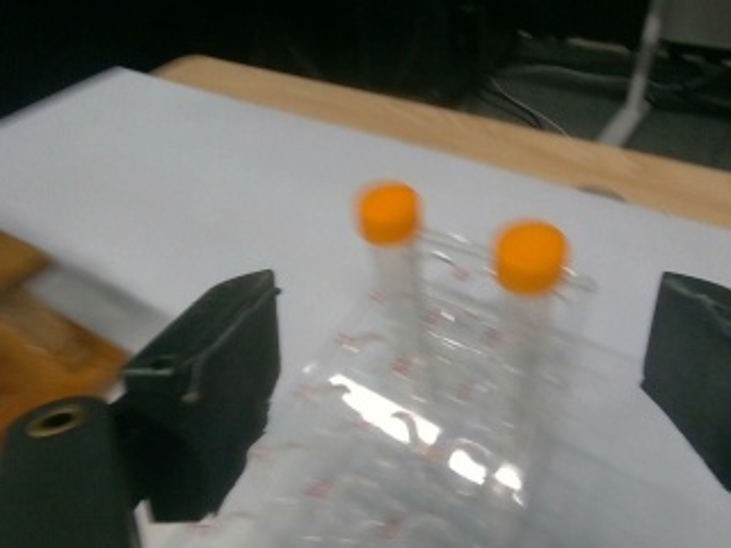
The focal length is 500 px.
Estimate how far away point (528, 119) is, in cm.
163.2
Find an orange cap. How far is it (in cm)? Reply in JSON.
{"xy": [533, 245], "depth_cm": 13.6}
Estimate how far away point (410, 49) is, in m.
1.47
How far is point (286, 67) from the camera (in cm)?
154.7
